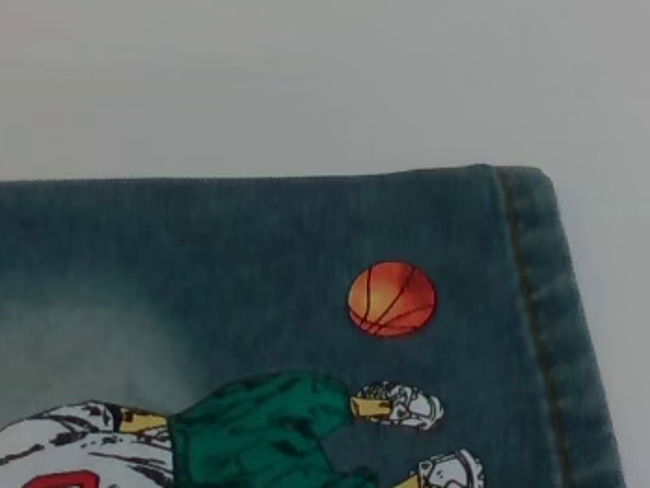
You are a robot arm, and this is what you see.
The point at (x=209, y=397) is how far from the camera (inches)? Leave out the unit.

12.5

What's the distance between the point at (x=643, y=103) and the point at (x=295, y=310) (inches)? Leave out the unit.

5.6

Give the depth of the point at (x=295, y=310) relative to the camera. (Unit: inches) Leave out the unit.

13.1

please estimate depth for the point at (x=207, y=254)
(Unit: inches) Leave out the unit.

13.8

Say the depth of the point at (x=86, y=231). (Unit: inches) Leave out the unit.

14.2

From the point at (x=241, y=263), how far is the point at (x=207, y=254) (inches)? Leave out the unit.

0.4

